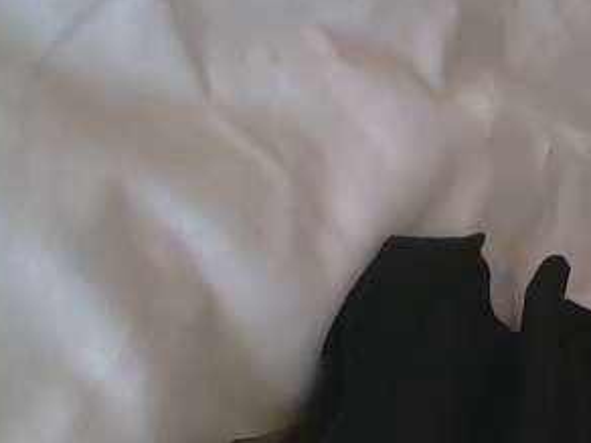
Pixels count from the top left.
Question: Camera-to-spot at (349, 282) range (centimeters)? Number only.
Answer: 22.8

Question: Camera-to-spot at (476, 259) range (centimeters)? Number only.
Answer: 27.4

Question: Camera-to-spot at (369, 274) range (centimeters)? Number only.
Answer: 23.2

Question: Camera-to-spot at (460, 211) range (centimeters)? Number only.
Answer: 28.6

